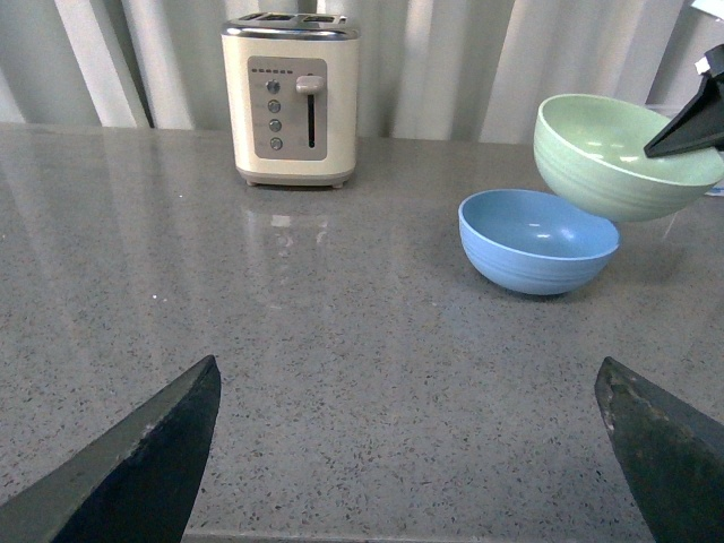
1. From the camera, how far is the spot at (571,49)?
710 mm
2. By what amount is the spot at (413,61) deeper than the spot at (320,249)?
274 mm
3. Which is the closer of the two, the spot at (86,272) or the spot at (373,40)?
the spot at (86,272)
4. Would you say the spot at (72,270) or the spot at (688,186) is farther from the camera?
the spot at (72,270)
